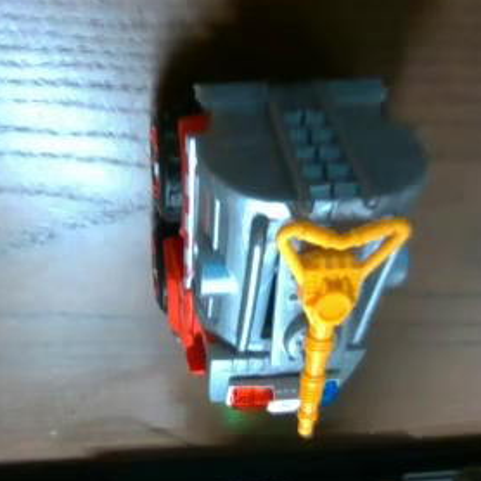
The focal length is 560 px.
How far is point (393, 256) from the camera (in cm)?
11.3
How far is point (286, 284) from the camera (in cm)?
11.7
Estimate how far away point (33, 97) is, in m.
0.154
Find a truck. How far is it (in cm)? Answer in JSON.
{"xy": [288, 170], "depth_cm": 11.0}
